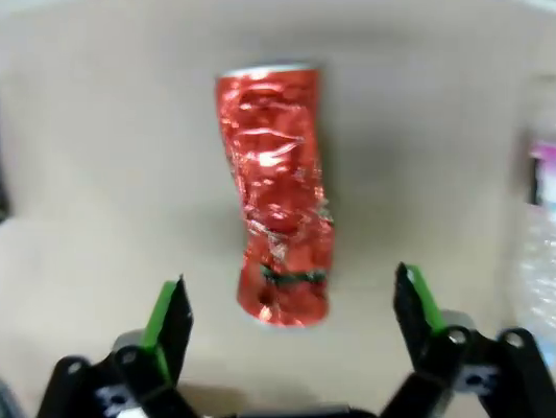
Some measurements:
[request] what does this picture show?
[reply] a crumpled red can on a pale surface, with the black and green fingers of a gripper reaching in from the bottom.
[request] Please report the distance between the lens and the red can at <276, 212>. A rough figure will do.
[reply] 0.16 metres.
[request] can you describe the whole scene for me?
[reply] a dented, shiny red can lies on a plain beige surface between two black gripper fingers with green on them. at the right edge there's part of something clear and shiny with a bit of pink or purple, and a dark object just peeks in on the left. the image is a bit blurry.
[request] width of the red can at <276, 212>? A rough figure will do.
[reply] 0.04 metres.
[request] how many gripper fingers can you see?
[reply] two fingers
